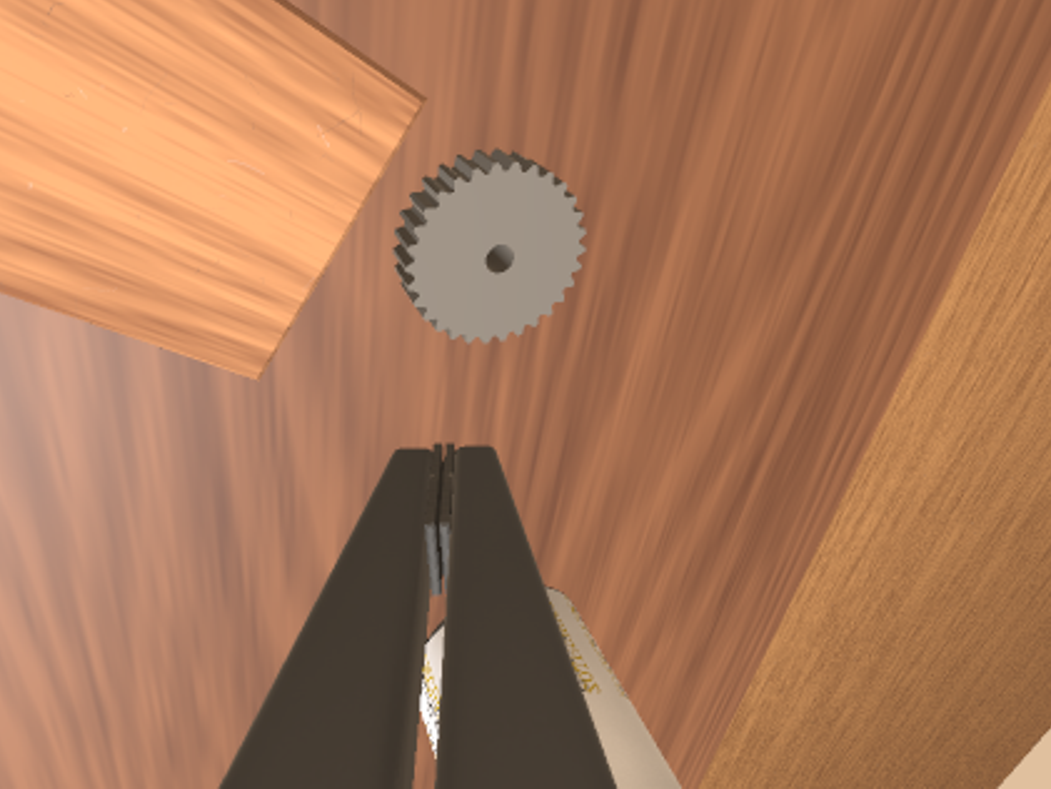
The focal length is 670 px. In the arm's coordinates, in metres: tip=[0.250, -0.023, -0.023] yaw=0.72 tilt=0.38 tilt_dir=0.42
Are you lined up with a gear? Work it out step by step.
Gear: at (478, 223)
Where the gripper would land: (379, 340)
Gap right in the picture ≈ 0.024 m
Gap up in the picture ≈ 0.032 m
Picture right, in the arm's axes = (cos(yaw), sin(yaw)) = (cos(0.72), sin(0.72)) = (0.752, 0.659)
Picture up, in the arm's axes = (-sin(yaw), cos(yaw)) = (-0.659, 0.752)
Move = gap right × picture right + gap up × picture up = 0.024 × (0.752, 0.659) + 0.032 × (-0.659, 0.752) = (-0.003, 0.040) m
New position = tip + move = (0.250, -0.023) + (-0.003, 0.040) = (0.247, 0.017) m
Length of the move = √((-0.003)² + 0.040²) = 0.040 m
Lined up (within 0.02 m)? 0.040 ≥ 0.02, so no
